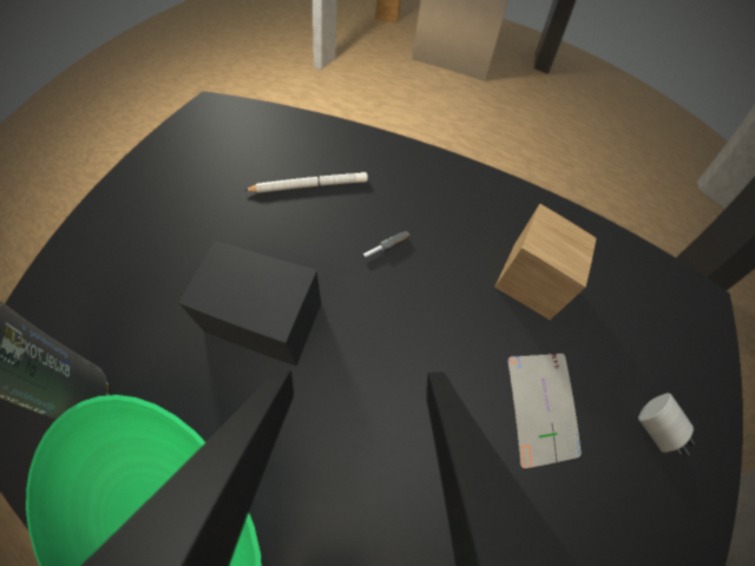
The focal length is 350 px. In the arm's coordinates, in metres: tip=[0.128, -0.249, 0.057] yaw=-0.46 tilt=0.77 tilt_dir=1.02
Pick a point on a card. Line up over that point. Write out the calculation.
Card: at (544, 409)
Where the gripper would land if it went straight down: (355, 415)
Error right in the picture ≈ 0.140 m
Error up in the picture ≈ 0.000 m
Picture right, in the arm's axes = (cos(yaw), sin(yaw)) = (cos(-0.46), sin(-0.46)) = (0.896, -0.444)
Picture up, in the arm's axes = (-sin(yaw), cos(yaw)) = (0.444, 0.896)
Move = error right × picture right + error up × picture up = 0.140 × (0.896, -0.444) + 0.000 × (0.444, 0.896) = (0.125, -0.062) m
Target = tip + move = (0.128, -0.249) + (0.125, -0.062) = (0.253, -0.311) m
Distance to move = √(0.125² + (-0.062)²) = 0.140 m
Lined up to begin with (within 0.02 m)? 0.140 ≥ 0.02, so no
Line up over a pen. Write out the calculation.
Pen: at (308, 182)
Where the gripper would land if it went straight down: (355, 415)
Error right in the picture ≈ -0.054 m
Error up in the picture ≈ 0.206 m
Picture right, in the arm's axes = (cos(yaw), sin(yaw)) = (cos(-0.46), sin(-0.46)) = (0.896, -0.444)
Picture up, in the arm's axes = (-sin(yaw), cos(yaw)) = (0.444, 0.896)
Move = error right × picture right + error up × picture up = -0.054 × (0.896, -0.444) + 0.206 × (0.444, 0.896) = (0.043, 0.209) m
Target = tip + move = (0.128, -0.249) + (0.043, 0.209) = (0.171, -0.040) m
Distance to move = √(0.043² + 0.209²) = 0.213 m
Lined up to begin with (within 0.02 m)? 0.213 ≥ 0.02, so no
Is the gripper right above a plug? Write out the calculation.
Plug: at (388, 243)
Where the gripper would land if it went straight down: (355, 415)
Error right in the picture ≈ 0.022 m
Error up in the picture ≈ 0.137 m
Picture right, in the arm's axes = (cos(yaw), sin(yaw)) = (cos(-0.46), sin(-0.46)) = (0.896, -0.444)
Picture up, in the arm's axes = (-sin(yaw), cos(yaw)) = (0.444, 0.896)
Move = error right × picture right + error up × picture up = 0.022 × (0.896, -0.444) + 0.137 × (0.444, 0.896) = (0.081, 0.113) m
Target = tip + move = (0.128, -0.249) + (0.081, 0.113) = (0.209, -0.136) m
Distance to move = √(0.081² + 0.113²) = 0.139 m
Lined up (within 0.02 m)? 0.139 ≥ 0.02, so no
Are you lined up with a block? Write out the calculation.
Block: at (547, 263)
Where the gripper would land if it went straight down: (355, 415)
Error right in the picture ≈ 0.131 m
Error up in the picture ≈ 0.094 m
Picture right, in the arm's axes = (cos(yaw), sin(yaw)) = (cos(-0.46), sin(-0.46)) = (0.896, -0.444)
Picture up, in the arm's axes = (-sin(yaw), cos(yaw)) = (0.444, 0.896)
Move = error right × picture right + error up × picture up = 0.131 × (0.896, -0.444) + 0.094 × (0.444, 0.896) = (0.159, 0.026) m
Target = tip + move = (0.128, -0.249) + (0.159, 0.026) = (0.287, -0.223) m
Distance to move = √(0.159² + 0.026²) = 0.161 m
Lined up (within 0.02 m)? 0.161 ≥ 0.02, so no
